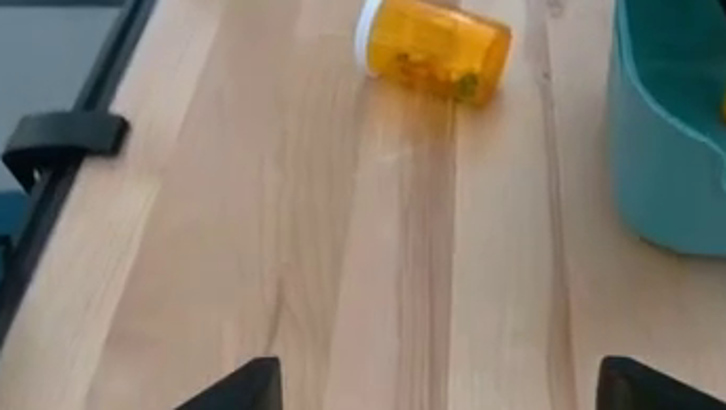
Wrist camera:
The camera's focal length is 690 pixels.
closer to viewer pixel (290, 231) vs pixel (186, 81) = pixel (290, 231)
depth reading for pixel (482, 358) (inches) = 10.2
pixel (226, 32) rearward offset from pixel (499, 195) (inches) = 3.7
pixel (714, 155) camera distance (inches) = 8.6
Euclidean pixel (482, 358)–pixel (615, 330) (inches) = 2.1
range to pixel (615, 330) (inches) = 10.3
